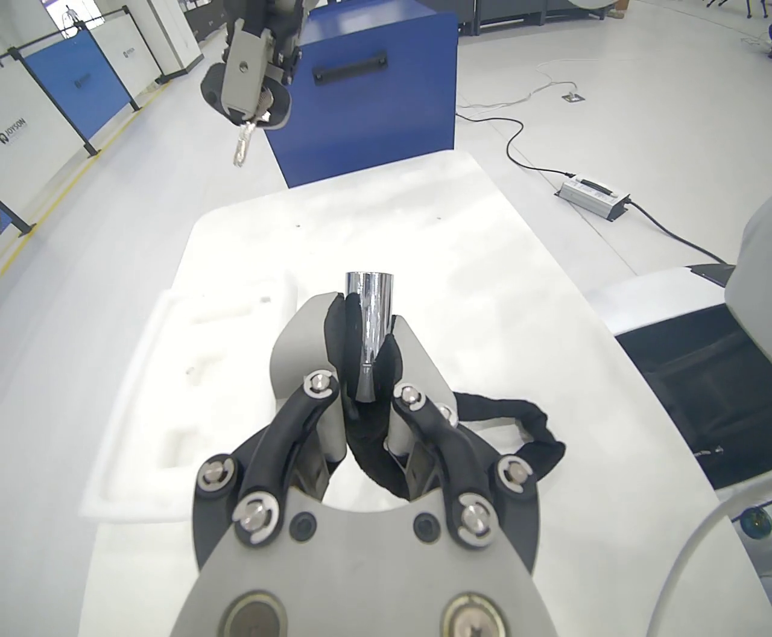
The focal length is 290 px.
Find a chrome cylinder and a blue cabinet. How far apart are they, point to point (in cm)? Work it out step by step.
Chrome cylinder: pixel (370, 302), depth ≈ 10.8 cm
Blue cabinet: pixel (375, 90), depth ≈ 54.8 cm
Difference across the image ≈ 44.8 cm
Depth difference = 54.8 - 10.8 = 44.0 cm
Distance = sqrt(difference across the image^2 + depth difference^2) = sqrt(44.8^2 + 44.0^2) = 62.8 cm
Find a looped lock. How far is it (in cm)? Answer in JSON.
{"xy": [545, 438], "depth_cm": 26.2}
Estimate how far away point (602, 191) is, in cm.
122.2
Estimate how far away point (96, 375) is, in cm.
121.0
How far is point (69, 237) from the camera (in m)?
2.016
